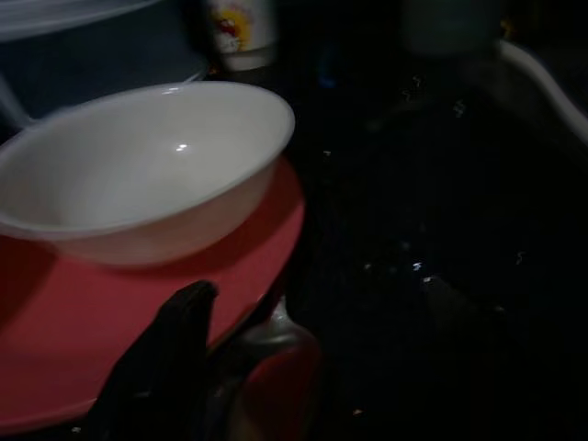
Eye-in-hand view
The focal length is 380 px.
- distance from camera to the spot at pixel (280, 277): 19cm
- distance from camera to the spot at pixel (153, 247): 16cm
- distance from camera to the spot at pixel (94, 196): 22cm
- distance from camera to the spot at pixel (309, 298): 17cm
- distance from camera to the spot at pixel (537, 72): 42cm
